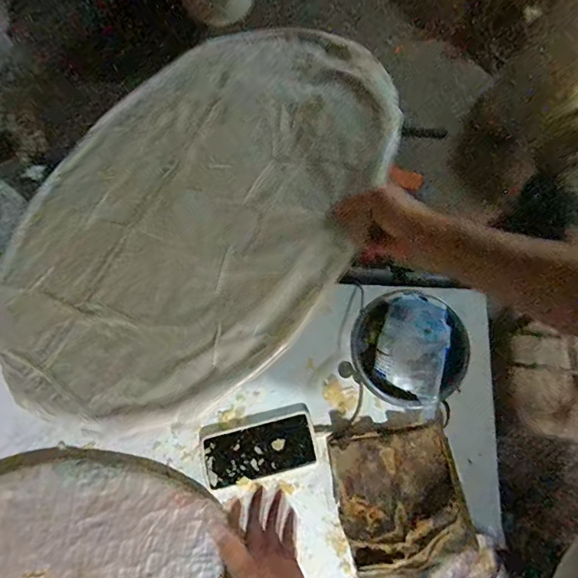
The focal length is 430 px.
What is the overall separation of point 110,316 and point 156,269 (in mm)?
85

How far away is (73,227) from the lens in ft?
2.334

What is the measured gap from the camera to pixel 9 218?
1.413 metres

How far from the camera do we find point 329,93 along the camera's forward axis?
0.575 m

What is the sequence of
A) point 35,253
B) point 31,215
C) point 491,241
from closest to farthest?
point 491,241 < point 35,253 < point 31,215

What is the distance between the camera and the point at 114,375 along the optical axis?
0.524 meters

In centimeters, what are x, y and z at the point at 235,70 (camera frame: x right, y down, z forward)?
(-8.9, -37.2, 72.7)

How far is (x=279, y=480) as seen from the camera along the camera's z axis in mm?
628

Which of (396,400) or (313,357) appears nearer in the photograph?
(396,400)

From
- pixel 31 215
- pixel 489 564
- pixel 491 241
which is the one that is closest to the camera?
pixel 491 241

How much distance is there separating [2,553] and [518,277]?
2.439 ft

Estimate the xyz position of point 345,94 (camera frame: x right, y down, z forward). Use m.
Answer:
(0.075, -0.258, 0.559)

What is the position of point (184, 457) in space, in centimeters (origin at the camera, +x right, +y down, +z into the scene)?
(-15.2, 24.8, 64.7)

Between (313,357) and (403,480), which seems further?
(313,357)

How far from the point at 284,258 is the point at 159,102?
50.2 cm

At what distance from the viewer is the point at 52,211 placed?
0.767m

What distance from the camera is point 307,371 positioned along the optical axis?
67.2 cm

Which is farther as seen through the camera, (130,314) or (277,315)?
(130,314)

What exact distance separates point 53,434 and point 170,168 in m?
0.448

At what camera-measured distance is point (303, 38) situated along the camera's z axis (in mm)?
697

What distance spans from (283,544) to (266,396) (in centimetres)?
23.8

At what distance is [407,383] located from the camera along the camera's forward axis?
23.69 inches

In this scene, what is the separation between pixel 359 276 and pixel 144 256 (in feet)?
1.102
